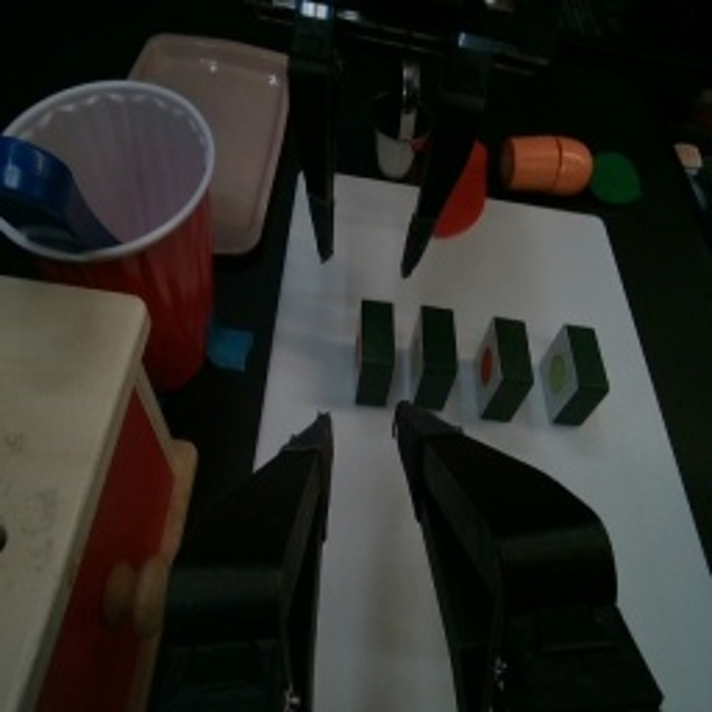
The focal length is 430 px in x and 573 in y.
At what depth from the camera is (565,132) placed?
15.58 inches

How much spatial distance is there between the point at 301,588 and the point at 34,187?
108 millimetres

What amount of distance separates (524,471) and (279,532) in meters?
0.052

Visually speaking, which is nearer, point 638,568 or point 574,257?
point 638,568

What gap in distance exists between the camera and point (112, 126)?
0.684 feet

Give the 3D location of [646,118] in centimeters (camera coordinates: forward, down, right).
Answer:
(42.0, -17.8, 28.6)

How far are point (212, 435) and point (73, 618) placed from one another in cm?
11.0

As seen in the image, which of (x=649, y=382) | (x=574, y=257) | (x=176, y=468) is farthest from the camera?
(x=574, y=257)

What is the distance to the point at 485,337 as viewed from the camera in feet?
0.824

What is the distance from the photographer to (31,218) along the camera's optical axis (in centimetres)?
13.6

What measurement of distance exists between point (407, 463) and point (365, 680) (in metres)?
0.098

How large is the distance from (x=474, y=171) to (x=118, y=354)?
0.294 m

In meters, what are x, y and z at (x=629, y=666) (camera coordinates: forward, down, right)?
(0.064, 0.035, 0.041)

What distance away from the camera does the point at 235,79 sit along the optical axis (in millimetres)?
379

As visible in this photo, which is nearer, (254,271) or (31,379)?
(31,379)

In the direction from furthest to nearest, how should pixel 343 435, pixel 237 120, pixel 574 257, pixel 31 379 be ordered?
pixel 237 120 > pixel 574 257 > pixel 343 435 > pixel 31 379

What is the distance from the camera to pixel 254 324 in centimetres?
26.7

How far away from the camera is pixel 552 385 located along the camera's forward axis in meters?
0.253

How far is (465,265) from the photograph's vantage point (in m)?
0.303

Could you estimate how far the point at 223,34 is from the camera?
42.8 cm

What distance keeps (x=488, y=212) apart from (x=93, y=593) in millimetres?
303

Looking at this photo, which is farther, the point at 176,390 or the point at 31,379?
the point at 176,390

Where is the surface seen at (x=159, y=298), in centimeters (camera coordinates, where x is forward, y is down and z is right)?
(18.5, -1.9, -8.6)
